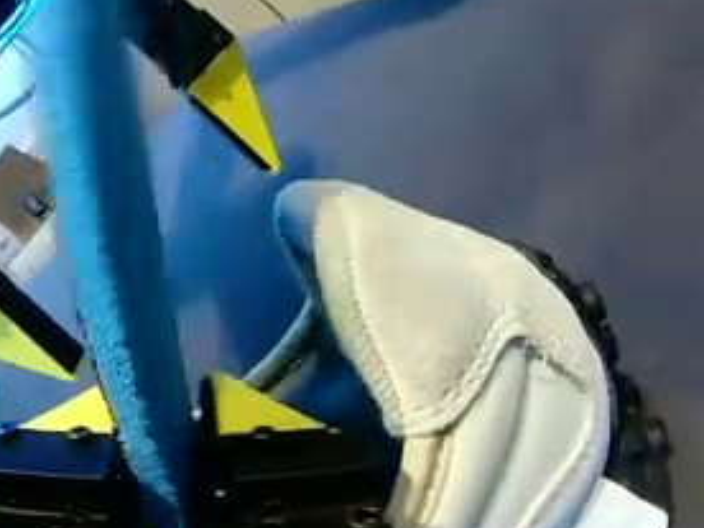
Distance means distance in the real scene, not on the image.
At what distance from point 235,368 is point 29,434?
218 mm

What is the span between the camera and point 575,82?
24.1 centimetres

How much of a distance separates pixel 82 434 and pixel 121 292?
3.1 cm

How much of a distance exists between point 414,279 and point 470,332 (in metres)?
0.014

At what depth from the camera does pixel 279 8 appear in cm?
201.1

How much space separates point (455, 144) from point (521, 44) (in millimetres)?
76

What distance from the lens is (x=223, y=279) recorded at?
1.219ft

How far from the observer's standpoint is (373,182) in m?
0.320

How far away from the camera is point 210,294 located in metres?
0.371

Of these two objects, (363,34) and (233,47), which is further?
(363,34)

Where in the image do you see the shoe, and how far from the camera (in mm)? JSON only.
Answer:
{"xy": [457, 337], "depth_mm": 96}

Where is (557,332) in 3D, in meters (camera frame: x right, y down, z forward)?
(0.041, 0.014, 0.100)

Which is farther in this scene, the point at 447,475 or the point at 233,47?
the point at 233,47

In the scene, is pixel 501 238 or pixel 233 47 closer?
pixel 233 47

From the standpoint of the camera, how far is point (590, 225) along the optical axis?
0.640 feet

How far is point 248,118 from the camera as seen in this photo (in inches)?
5.62

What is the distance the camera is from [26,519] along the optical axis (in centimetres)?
6.4

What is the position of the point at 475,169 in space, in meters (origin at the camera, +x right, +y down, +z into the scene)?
(0.063, -0.043, 0.261)
